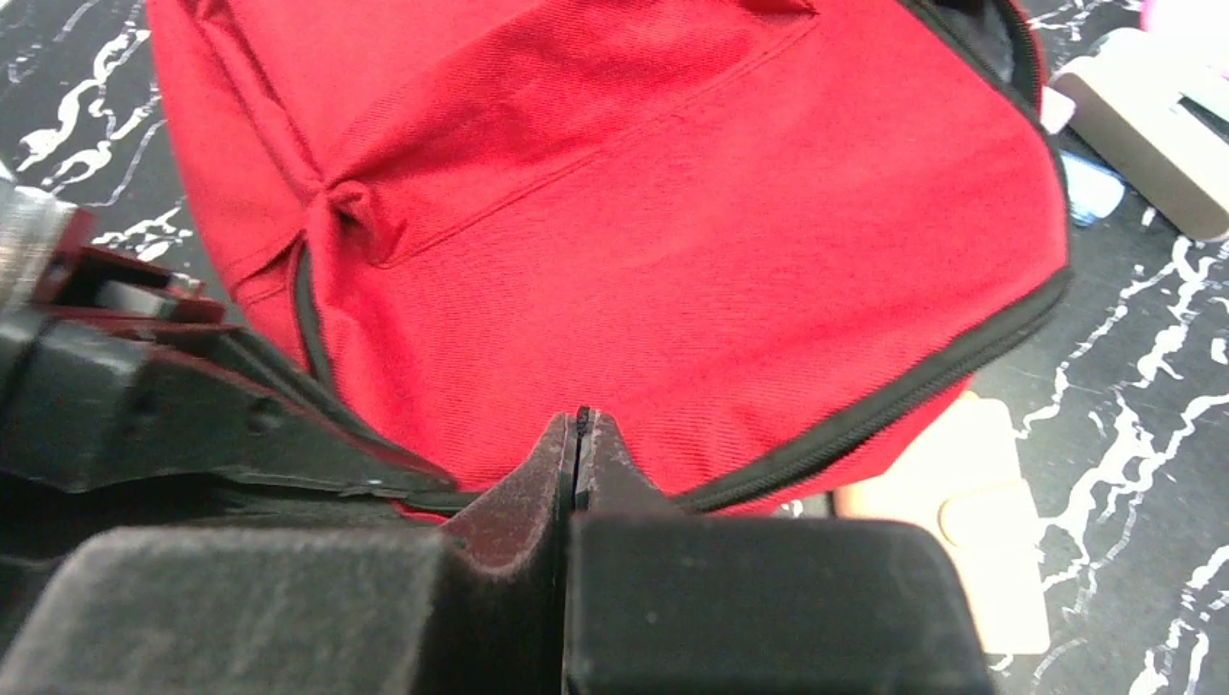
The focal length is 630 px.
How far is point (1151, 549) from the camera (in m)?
0.270
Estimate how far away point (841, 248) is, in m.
0.231
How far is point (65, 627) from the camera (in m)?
0.031
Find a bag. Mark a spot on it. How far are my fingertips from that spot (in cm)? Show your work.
Where the fingertips would meet: at (582, 428), depth ≈ 14.9 cm
Bag: at (680, 213), depth ≈ 25.7 cm
Forward = object depth - fingertip depth = 25.7 - 14.9 = 10.8 cm
Right of the fingertips ≈ 3.4 cm
Down from the fingertips ≈ -7.5 cm
Distance = √(forward² + right² + down²) = √(10.8² + 3.4² + (-7.5)²) = 13.6 cm
